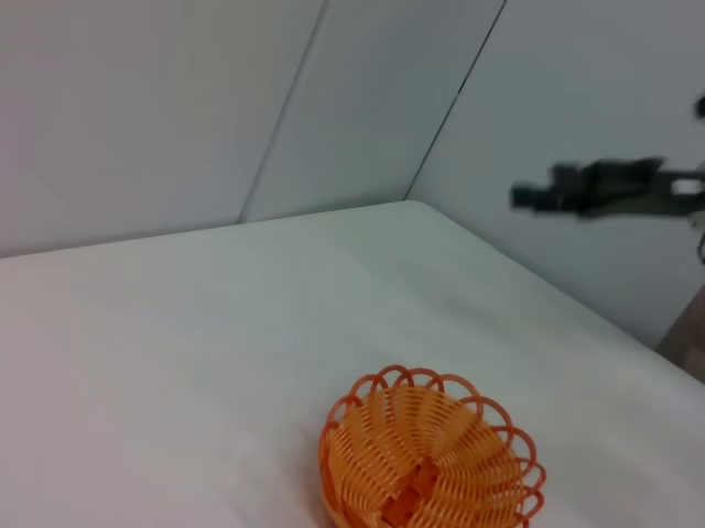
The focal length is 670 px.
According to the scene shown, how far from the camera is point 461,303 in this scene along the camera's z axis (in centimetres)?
71.8

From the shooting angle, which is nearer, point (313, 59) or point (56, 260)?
point (56, 260)

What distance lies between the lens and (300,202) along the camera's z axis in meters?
0.73

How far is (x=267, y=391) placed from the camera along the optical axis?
0.45m

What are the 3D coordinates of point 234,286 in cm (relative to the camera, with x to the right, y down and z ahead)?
(-9.1, 1.6, 55.2)

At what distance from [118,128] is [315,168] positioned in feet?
0.92

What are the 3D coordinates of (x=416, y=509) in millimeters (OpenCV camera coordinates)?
(42, 143, 396)

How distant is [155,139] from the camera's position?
495 millimetres

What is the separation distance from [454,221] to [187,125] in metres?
0.53

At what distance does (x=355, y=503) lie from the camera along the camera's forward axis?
38.0cm

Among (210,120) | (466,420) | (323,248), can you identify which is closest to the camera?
(466,420)

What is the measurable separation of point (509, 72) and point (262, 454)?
0.66m

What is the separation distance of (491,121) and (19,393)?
0.70 metres

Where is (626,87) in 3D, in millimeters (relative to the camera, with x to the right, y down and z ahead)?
(333, -213, 803)

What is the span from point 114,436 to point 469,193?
675 millimetres

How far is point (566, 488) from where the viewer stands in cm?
50.2

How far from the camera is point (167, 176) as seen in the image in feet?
1.74

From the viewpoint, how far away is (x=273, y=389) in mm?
456

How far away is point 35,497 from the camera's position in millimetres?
316

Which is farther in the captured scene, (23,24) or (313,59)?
(313,59)

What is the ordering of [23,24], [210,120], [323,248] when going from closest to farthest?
[23,24] < [210,120] < [323,248]

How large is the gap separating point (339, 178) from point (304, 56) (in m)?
0.21

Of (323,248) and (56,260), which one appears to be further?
(323,248)
